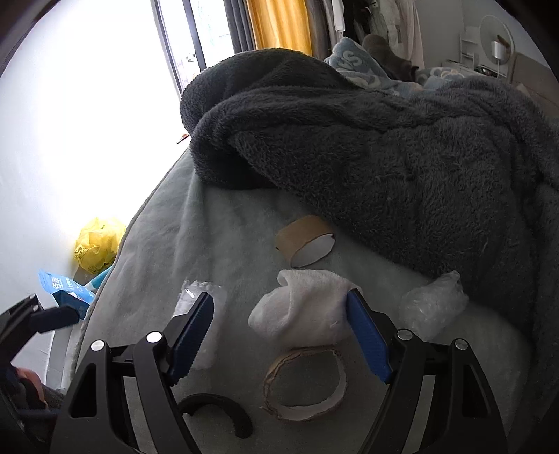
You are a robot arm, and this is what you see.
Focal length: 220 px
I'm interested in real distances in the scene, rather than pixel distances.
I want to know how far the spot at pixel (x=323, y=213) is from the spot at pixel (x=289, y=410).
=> 16.0 centimeters
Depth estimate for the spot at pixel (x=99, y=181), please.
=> 91.7 centimeters
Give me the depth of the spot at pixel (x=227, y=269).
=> 18.9 centimeters
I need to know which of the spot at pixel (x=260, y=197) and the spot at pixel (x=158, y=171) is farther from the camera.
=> the spot at pixel (x=158, y=171)
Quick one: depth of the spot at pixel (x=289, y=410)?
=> 10.0 centimeters
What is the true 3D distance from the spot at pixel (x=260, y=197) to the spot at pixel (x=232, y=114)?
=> 11.0 centimeters
